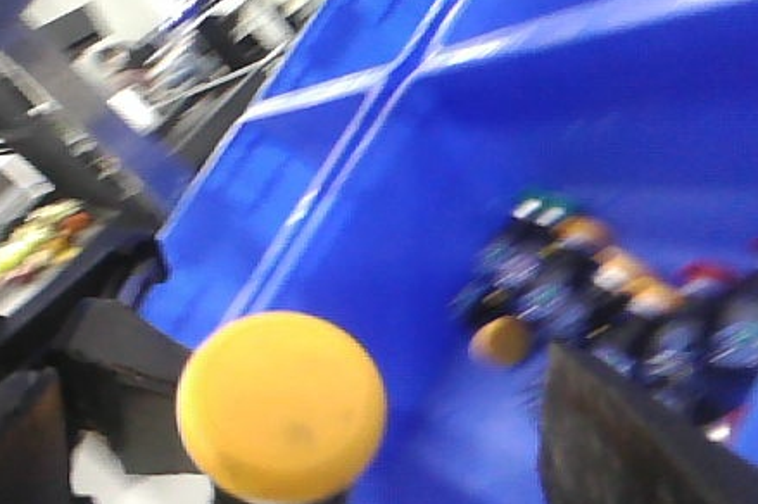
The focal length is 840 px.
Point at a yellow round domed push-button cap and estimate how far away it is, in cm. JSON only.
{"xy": [280, 401], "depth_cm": 15.5}
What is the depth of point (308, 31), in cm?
110.1
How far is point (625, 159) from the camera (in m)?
0.60
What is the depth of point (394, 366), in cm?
65.8
